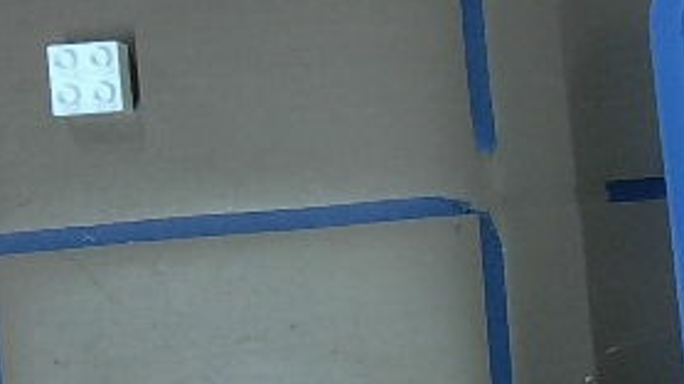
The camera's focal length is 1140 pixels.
[INFO] the block grip opening: 0.037 m.
